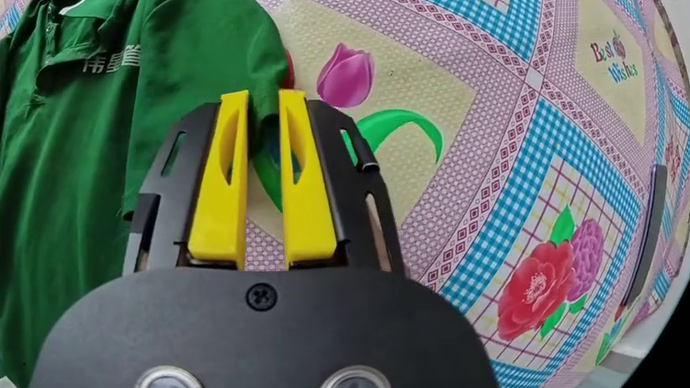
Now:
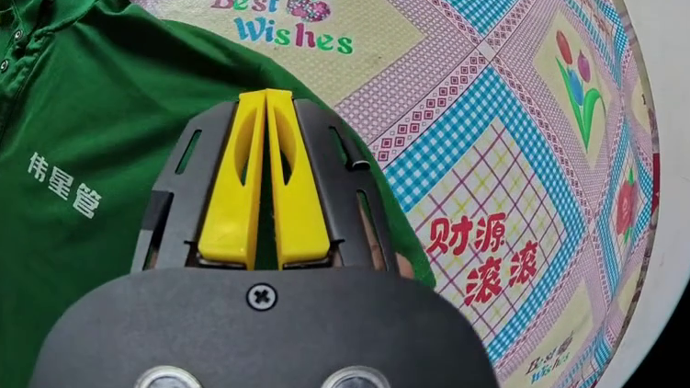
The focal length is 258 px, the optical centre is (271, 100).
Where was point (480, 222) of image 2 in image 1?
out of view
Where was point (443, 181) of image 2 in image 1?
out of view
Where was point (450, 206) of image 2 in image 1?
out of view
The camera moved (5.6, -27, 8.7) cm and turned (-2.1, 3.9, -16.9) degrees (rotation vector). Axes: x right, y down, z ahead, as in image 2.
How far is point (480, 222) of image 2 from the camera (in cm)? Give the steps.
Same point in image 1: out of view, so can't triangulate
Depth by eye ≈ 16.0 cm
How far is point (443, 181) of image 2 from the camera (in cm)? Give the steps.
Same point in image 1: out of view, so can't triangulate
Depth by eye ≈ 17.5 cm
